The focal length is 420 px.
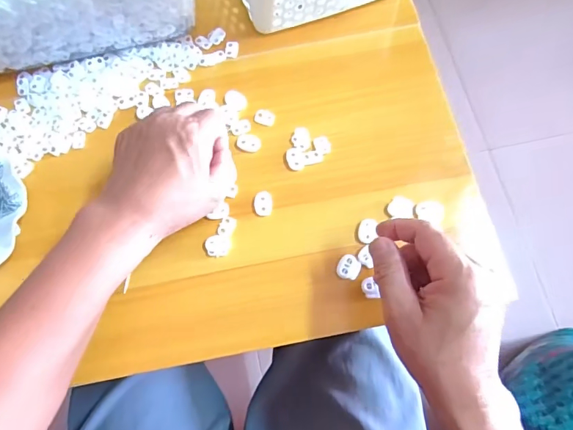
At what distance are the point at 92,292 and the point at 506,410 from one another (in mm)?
292

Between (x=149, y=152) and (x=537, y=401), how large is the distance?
66.0cm

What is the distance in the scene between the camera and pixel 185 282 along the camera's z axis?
1.276ft

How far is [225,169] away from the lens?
366 mm

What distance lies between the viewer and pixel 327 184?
1.360 feet

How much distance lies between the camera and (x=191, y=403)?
44.7cm

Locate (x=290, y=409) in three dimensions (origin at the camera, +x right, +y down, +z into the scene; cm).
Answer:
(0.4, 20.4, 43.8)

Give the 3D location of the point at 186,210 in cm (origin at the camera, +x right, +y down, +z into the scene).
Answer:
(-7.8, -0.4, 32.4)

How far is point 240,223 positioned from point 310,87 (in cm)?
16.1

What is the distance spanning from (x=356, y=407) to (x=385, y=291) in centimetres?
17.8

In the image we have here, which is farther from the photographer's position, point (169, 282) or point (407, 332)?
point (169, 282)

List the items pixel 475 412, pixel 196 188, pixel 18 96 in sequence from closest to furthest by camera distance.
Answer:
pixel 475 412 → pixel 196 188 → pixel 18 96

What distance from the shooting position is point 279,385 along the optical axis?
1.480 ft

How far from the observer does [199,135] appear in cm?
32.3

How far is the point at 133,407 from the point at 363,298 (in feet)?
0.840

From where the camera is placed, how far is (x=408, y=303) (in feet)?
0.982

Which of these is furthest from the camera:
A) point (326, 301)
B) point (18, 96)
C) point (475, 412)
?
point (18, 96)

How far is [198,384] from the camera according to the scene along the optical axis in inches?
18.31

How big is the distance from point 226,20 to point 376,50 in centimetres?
16.5

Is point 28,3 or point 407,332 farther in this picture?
point 28,3

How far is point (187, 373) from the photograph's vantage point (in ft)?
1.507

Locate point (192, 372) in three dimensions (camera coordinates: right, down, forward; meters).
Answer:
(-0.106, 0.178, 0.465)

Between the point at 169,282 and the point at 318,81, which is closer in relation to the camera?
the point at 169,282
